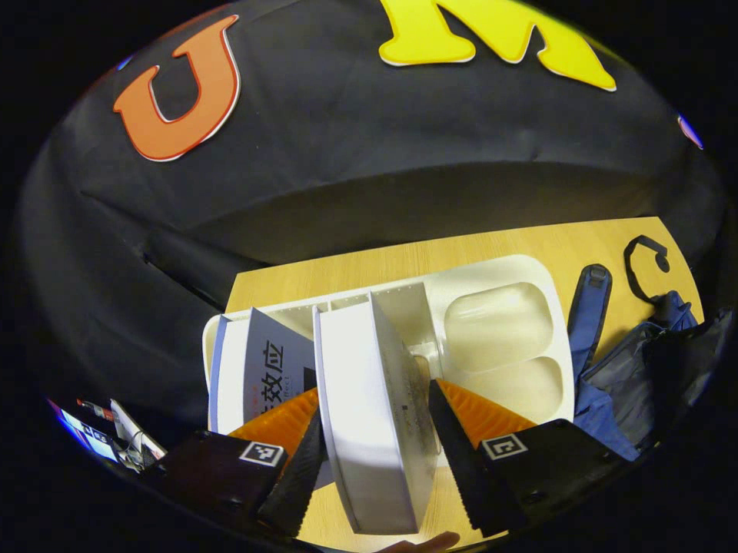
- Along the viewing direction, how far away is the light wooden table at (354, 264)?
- 0.437 m
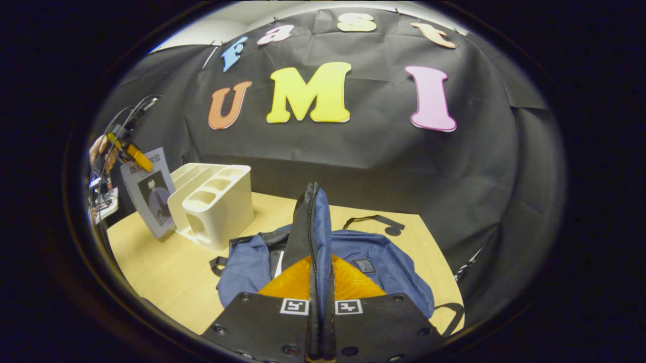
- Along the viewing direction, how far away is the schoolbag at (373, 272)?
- 0.296 m
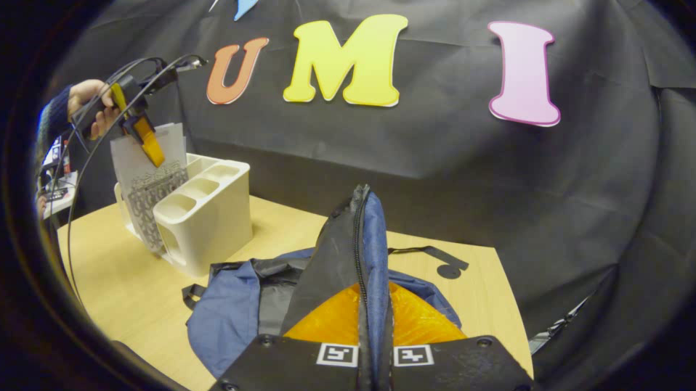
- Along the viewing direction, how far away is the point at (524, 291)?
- 0.490 m
